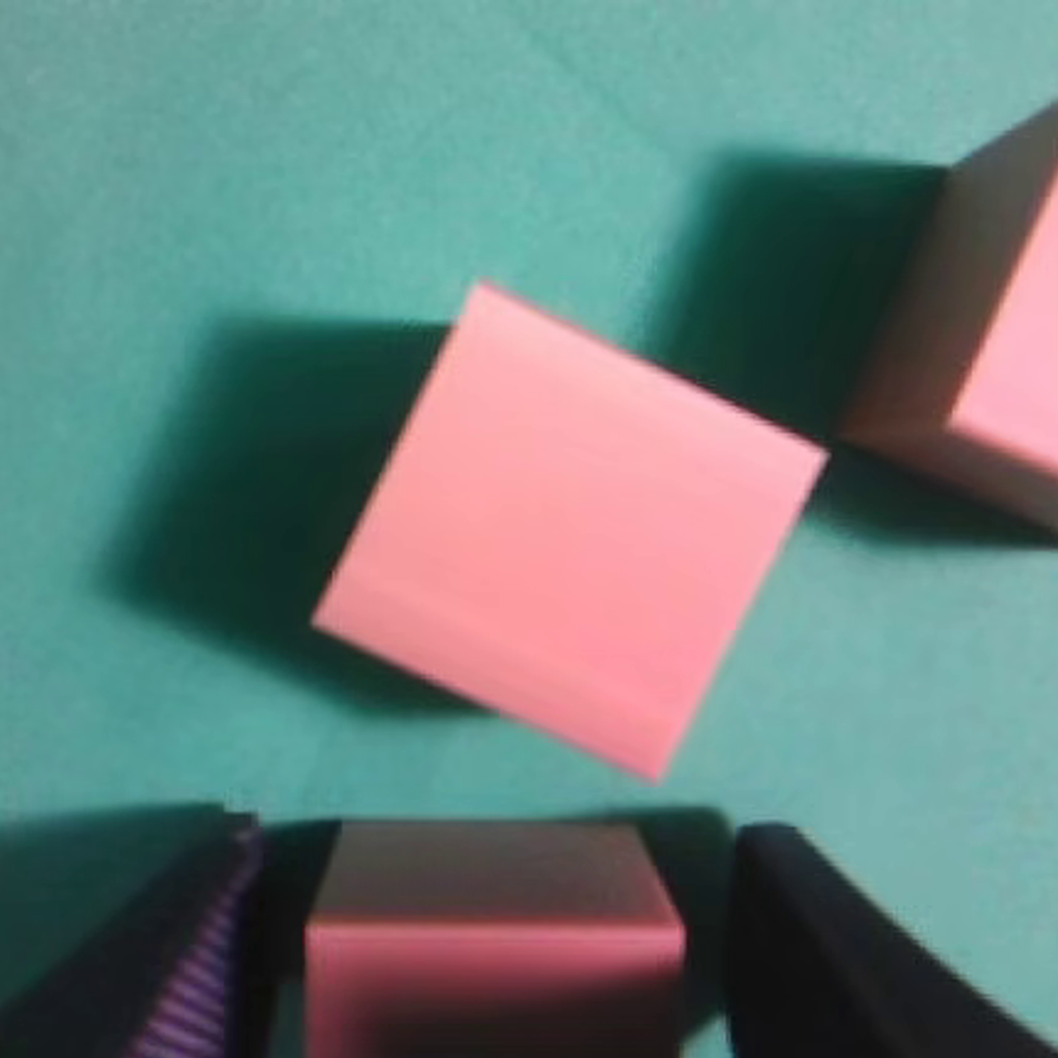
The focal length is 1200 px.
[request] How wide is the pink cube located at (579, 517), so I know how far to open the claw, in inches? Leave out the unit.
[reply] 1.2
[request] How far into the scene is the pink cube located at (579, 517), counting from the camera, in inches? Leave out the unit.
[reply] 3.7
